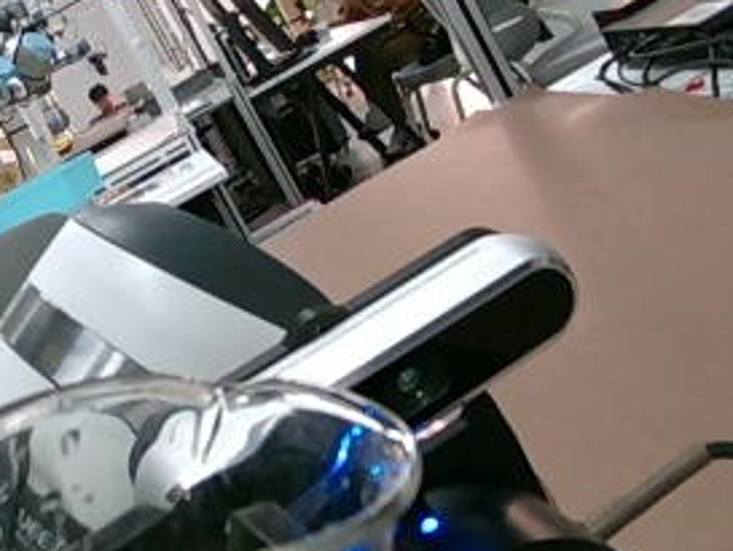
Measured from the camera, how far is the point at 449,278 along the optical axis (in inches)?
9.90

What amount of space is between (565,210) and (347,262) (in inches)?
10.67

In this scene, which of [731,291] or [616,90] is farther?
[616,90]

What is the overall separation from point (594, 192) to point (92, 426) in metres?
0.830

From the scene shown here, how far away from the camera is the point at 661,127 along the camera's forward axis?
100.5 cm

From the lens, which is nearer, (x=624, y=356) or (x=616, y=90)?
(x=624, y=356)

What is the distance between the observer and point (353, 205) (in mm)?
1329

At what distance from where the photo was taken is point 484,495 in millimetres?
222

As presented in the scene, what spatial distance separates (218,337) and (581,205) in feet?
2.188

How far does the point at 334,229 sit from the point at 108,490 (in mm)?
1126

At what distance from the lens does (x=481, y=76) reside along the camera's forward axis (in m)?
1.449

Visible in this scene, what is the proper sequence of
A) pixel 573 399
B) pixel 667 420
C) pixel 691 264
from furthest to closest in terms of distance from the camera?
pixel 691 264 > pixel 573 399 > pixel 667 420

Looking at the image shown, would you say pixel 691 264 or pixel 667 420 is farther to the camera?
pixel 691 264

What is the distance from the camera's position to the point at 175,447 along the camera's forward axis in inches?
5.52

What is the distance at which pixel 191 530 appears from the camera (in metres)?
0.136

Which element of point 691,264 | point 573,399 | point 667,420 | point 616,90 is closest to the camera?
point 667,420

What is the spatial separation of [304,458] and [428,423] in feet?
0.361

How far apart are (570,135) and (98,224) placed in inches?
33.51

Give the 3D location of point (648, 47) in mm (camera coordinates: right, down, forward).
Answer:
(330, -269, 1223)

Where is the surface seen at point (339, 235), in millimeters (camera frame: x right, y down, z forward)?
(-33, -48, 1217)

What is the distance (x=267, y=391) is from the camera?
0.142 metres

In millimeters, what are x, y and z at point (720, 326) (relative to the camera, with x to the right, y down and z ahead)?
(203, 28, 623)

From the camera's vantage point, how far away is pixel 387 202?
1256mm
